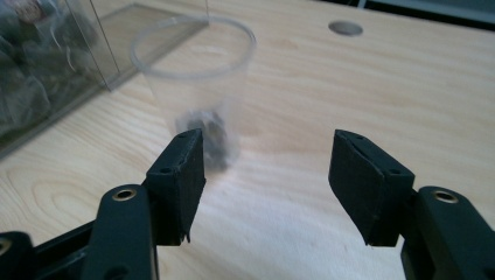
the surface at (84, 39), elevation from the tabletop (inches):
2.2
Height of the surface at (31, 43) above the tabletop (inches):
2.6
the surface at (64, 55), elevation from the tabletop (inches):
1.9
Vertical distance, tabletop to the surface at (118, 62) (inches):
0.9
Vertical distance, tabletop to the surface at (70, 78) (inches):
1.1
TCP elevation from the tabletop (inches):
2.9
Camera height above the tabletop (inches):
6.4
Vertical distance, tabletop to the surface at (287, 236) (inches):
0.0
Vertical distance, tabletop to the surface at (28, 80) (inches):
1.7
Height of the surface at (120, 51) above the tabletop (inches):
1.2
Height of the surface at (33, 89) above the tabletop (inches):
1.4
